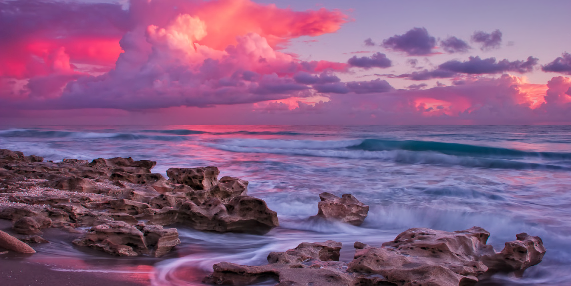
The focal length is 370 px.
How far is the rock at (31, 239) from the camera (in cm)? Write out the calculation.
Edge pixels: (14, 236), (48, 242)
Actual size: about 35.2 cm
Size in the image = sqrt((48 - 14)^2 + (242 - 236)^2) = 35 px
Distance from the camera = focal length * actual size / size in the image = 370 * 35.2 / 35 = 372.1 cm
